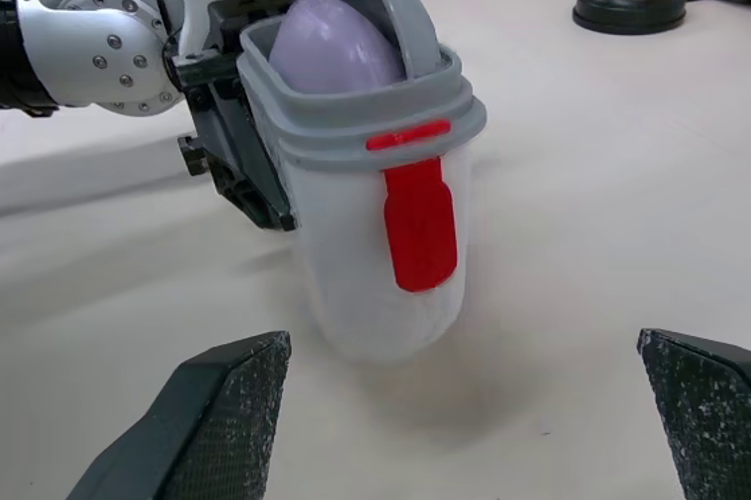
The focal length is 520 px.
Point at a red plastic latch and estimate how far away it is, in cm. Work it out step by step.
Pixel: (421, 227)
Endpoints: (411, 164), (431, 288)
Apparent size = √((431 - 411)² + (288 - 164)²) = 126 px
Actual size ≈ 2.6 cm
Depth = focal length × actual size / apparent size = 520 × 2.6 / 126 = 10.7 cm
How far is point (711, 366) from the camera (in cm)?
8.0
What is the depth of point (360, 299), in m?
0.12
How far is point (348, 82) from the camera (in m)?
0.10
